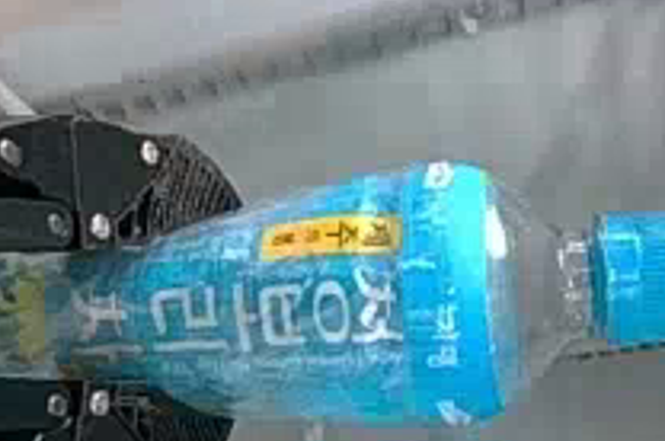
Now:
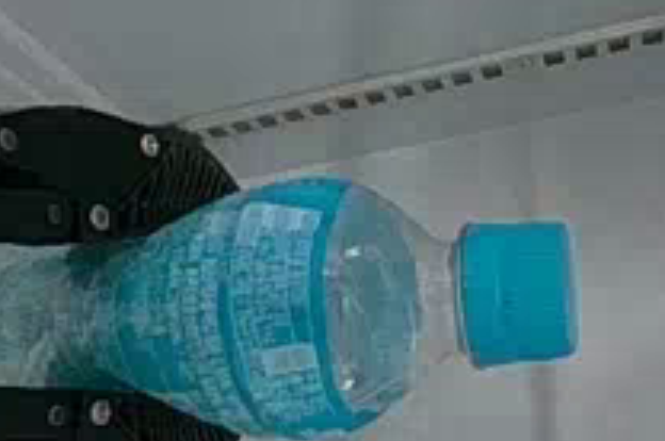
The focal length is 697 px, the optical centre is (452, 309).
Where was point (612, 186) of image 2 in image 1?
[623, 437]
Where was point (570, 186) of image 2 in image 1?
[596, 436]
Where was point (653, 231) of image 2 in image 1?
out of view
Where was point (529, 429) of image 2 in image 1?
out of view
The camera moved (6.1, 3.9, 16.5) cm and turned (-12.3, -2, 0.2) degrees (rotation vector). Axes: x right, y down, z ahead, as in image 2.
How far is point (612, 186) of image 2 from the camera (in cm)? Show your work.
Match in image 1: (623, 437)
Lens distortion: small
Corrected for the turn = (623, 437) rotated by (12.3, 2, -0.2) degrees = (646, 286)
Disparity in y = 286 − 186 = 100 px
Pixels from centre = 286 − 309 = -23 px
Depth = (focal length × move down − pixels from centre × move ahead) ÷ disparity = (697 × 3.9 − (-23) × 16.5) ÷ 100 = (2718.3 − (-379.5)) ÷ 100 = 3097.8 ÷ 100 = 31.0 cm
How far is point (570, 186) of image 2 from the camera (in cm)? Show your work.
Match in image 1: (596, 436)
Lens distortion: small
Corrected for the turn = (596, 436) rotated by (12.3, 2, -0.2) degrees = (619, 285)
Disparity in y = 285 − 186 = 99 px
Pixels from centre = 285 − 309 = -24 px
Depth = (focal length × move down − pixels from centre × move ahead) ÷ disparity = (697 × 3.9 − (-24) × 16.5) ÷ 99 = (2718.3 − (-396)) ÷ 99 = 3114.3 ÷ 99 = 31.5 cm
